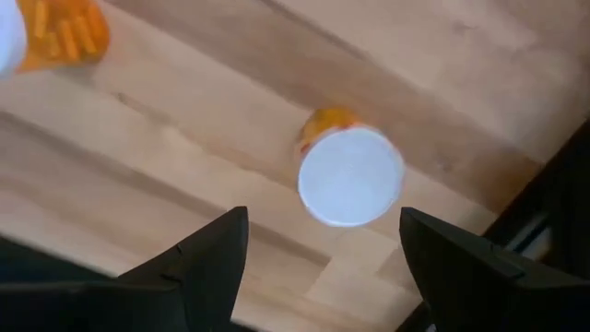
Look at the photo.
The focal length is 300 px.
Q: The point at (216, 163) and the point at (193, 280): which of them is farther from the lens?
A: The point at (216, 163), I'd say.
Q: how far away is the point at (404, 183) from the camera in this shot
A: Depth: 20.8cm.
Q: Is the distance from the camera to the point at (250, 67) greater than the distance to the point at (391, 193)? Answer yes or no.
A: Yes
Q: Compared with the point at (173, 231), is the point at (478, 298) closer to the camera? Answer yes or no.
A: Yes
